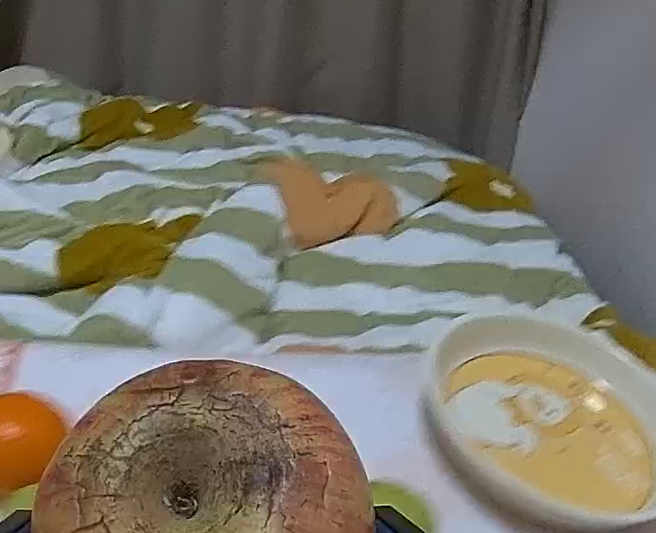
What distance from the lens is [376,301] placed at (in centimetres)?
91.7

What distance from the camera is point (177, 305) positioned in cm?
73.4

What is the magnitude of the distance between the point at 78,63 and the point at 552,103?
1000mm

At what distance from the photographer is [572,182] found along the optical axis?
1355mm

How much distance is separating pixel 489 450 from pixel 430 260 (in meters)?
0.602

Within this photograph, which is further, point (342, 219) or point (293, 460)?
point (342, 219)

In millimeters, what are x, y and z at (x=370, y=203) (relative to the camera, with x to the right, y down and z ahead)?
(66, -97, 1090)

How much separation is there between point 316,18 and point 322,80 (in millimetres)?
148

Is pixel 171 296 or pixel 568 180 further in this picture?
pixel 568 180

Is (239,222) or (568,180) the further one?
(568,180)

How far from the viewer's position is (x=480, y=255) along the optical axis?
1044 mm

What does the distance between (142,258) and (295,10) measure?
0.845 meters

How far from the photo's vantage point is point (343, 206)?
1062 millimetres

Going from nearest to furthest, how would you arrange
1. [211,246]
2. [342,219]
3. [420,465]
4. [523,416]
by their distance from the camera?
[420,465] < [523,416] < [211,246] < [342,219]

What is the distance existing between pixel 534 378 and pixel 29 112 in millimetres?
1021

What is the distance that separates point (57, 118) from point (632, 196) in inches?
39.88

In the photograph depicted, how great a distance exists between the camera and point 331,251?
999mm

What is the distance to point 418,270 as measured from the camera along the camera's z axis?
99.6 cm

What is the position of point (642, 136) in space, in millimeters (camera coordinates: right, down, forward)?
(553, -238, 1143)

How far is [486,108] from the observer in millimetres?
1586

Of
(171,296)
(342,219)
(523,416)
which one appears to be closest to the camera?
(523,416)

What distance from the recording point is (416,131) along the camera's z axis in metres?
1.692

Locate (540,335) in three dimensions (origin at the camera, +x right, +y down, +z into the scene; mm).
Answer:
(164, 48, 524)
